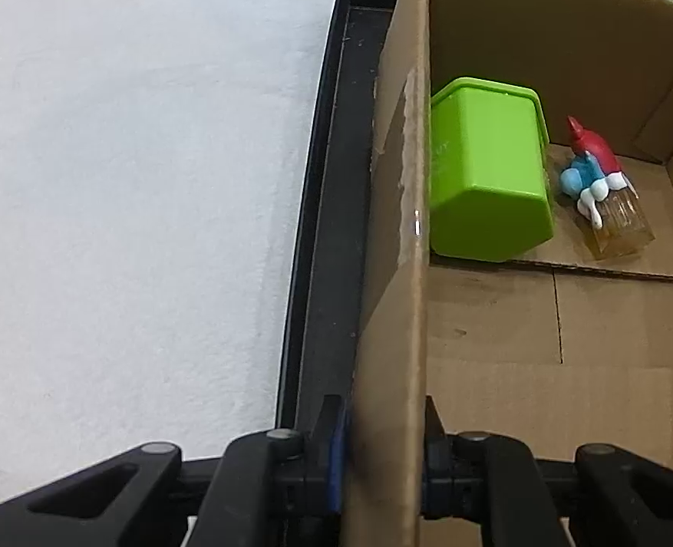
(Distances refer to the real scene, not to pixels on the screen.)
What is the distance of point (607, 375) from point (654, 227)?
0.084 m

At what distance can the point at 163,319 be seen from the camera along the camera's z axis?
0.219 meters

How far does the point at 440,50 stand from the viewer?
0.715 ft

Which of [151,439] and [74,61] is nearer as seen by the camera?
[151,439]

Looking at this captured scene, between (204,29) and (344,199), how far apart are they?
0.475 feet

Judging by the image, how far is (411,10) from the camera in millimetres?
166

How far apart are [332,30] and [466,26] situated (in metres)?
0.085

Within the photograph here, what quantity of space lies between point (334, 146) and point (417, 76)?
0.116 metres

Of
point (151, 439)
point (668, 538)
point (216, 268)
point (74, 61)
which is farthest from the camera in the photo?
point (74, 61)

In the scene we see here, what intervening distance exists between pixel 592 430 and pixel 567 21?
160mm

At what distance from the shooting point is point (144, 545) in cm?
7.1

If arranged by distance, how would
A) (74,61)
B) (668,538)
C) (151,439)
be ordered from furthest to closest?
(74,61) > (151,439) > (668,538)

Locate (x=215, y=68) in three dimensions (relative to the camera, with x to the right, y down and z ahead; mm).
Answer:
(-66, -108, 285)

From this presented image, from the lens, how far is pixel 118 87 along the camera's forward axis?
27.7cm

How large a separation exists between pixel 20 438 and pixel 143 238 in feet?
0.325

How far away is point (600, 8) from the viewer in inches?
7.44

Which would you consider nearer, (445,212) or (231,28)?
(445,212)

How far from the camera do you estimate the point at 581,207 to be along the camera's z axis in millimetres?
226

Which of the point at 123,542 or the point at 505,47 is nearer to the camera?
the point at 123,542

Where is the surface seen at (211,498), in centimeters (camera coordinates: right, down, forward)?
(-1.8, 3.2, 7.7)

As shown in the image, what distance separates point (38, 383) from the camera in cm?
20.4

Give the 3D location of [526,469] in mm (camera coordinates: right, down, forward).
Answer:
(31, 33, 86)

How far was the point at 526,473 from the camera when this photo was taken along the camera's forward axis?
8.5cm
